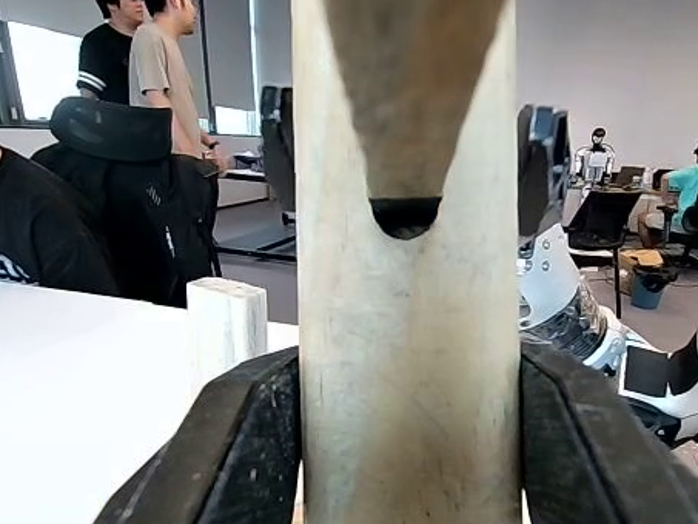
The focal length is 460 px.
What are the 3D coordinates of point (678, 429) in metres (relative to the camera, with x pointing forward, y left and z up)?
(0.288, -0.224, -0.113)

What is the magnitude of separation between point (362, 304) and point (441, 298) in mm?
13

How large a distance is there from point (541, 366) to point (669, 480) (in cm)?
2.8

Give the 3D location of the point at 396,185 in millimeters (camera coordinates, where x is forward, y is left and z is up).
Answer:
(69, -7, 11)

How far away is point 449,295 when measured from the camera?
7.5cm

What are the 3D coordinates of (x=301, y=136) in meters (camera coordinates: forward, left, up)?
(0.084, 0.008, 0.021)

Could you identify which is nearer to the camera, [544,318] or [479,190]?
[479,190]

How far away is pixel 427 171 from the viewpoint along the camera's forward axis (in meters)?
0.068

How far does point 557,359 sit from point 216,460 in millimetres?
57

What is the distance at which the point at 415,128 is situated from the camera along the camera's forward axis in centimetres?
6.6

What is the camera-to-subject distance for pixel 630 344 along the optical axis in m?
0.304

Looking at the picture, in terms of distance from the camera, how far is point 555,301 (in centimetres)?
27.4

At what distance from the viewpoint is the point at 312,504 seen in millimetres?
82

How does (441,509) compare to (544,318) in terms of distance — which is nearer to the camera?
(441,509)

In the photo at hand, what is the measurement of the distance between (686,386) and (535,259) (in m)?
0.145

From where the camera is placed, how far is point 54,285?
0.923 meters

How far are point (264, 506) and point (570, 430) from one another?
0.046 m

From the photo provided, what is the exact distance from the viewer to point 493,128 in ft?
0.254

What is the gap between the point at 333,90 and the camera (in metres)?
0.080

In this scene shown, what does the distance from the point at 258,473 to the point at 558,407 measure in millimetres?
46
